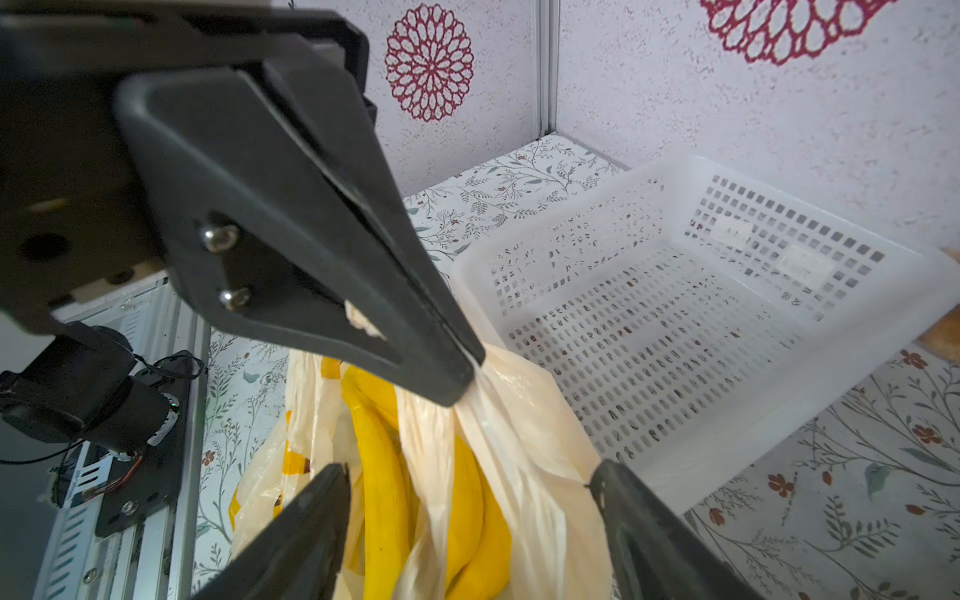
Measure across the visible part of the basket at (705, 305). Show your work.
Real size ~ 27.4 cm
Opposite edges: (621, 175), (811, 418)
Size in the image = sqrt((811 - 621)**2 + (418 - 175)**2) = 308 px
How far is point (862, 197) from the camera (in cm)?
36.9
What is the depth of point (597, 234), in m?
0.409
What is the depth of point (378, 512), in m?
0.266
